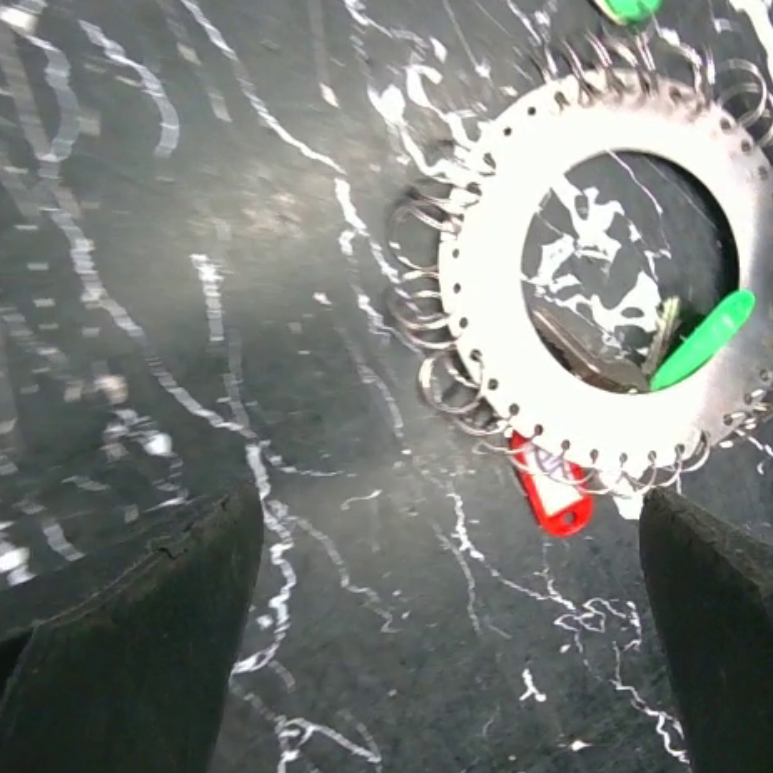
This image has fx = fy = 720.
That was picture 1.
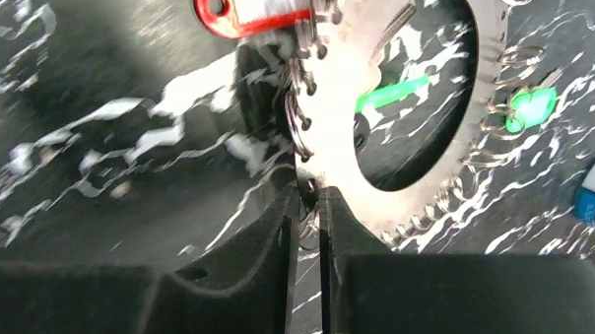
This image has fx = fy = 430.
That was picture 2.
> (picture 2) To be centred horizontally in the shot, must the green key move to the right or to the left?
left
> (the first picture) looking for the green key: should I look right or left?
right
